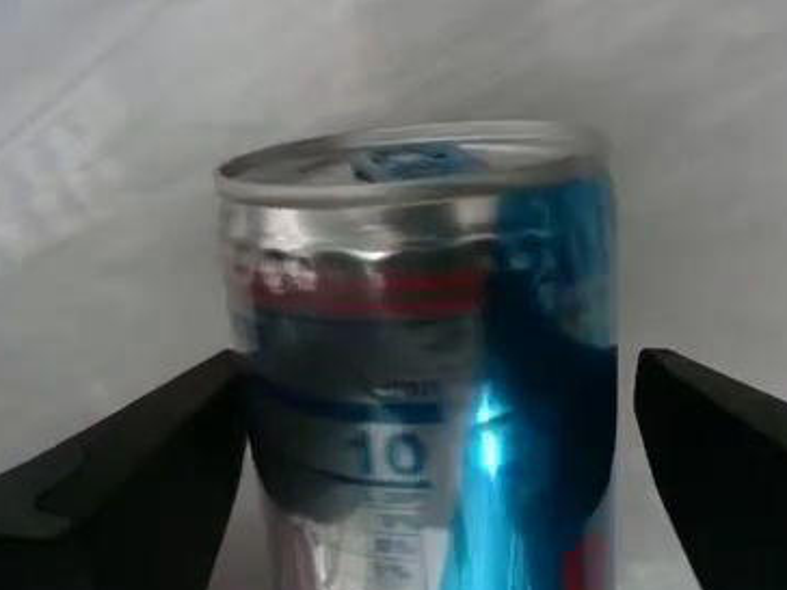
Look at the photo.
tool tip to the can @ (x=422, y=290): 3.7 centimeters
